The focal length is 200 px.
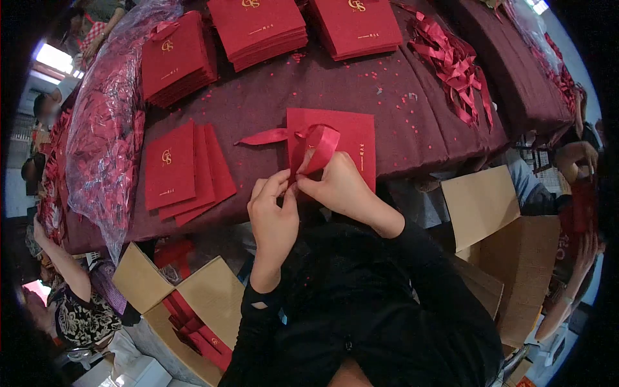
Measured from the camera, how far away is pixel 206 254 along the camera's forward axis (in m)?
1.065

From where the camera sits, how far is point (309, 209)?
36.4cm

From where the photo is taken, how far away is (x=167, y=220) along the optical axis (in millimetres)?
297

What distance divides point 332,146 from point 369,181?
0.364 ft

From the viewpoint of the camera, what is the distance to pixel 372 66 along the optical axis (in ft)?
0.973

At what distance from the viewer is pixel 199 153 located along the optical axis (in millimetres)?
293

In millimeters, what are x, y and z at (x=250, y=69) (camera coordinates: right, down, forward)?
(-109, -233, 306)

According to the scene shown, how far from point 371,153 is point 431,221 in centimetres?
103.2

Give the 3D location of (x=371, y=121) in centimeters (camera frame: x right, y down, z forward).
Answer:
(10.1, -11.8, 29.5)

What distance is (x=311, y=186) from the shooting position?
0.246 meters

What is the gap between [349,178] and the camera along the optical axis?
230 mm

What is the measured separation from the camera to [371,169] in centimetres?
29.5

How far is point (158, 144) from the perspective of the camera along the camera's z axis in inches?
11.63

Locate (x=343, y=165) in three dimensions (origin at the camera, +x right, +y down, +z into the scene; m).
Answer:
(0.040, -0.034, 0.230)
